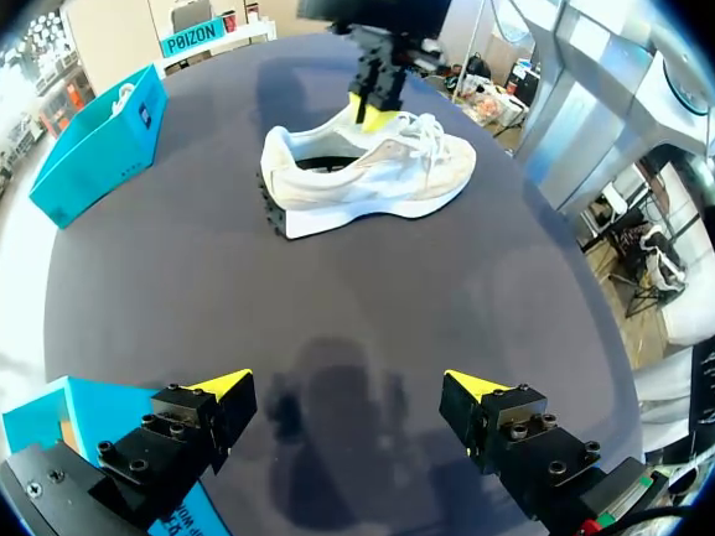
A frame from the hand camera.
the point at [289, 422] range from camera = 22cm
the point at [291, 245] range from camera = 30cm
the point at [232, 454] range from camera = 19cm
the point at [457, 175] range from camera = 30cm
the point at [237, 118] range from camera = 42cm
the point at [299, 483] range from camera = 19cm
